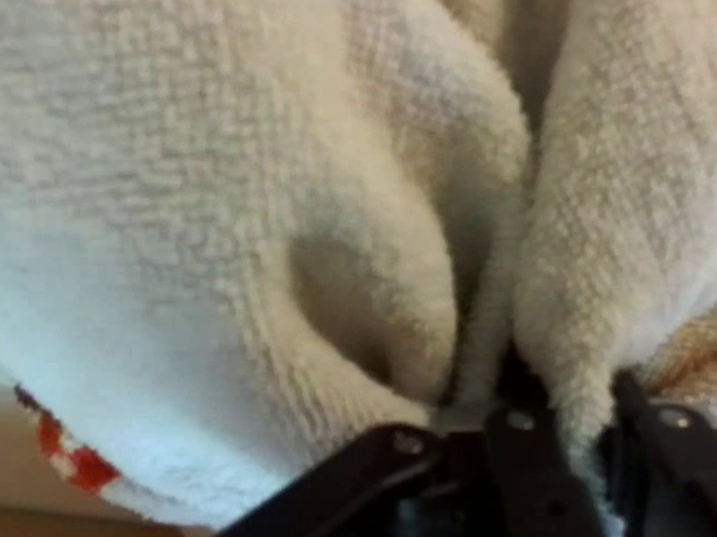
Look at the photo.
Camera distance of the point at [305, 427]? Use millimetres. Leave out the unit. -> 122
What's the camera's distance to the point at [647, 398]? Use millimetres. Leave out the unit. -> 132
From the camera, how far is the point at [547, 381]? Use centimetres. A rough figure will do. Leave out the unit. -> 12
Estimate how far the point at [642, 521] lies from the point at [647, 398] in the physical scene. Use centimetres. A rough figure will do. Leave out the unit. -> 2
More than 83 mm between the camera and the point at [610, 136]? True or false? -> true
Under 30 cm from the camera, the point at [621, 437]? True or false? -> true
